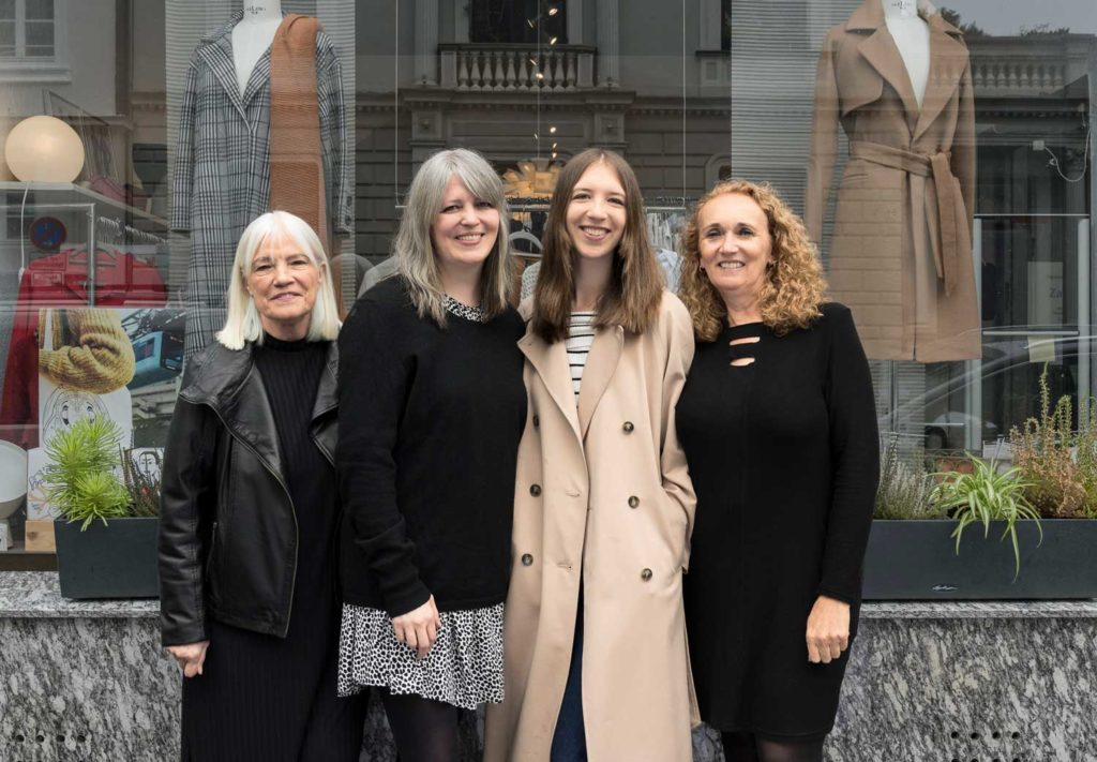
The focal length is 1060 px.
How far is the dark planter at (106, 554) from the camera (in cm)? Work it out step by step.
Edges: (56, 558), (158, 558)
True size ≈ 32.3 cm
Apparent size = 158 − 56 = 102 px
Depth = focal length × true size ÷ apparent size = 1060 × 32.3 ÷ 102 = 335.7 cm
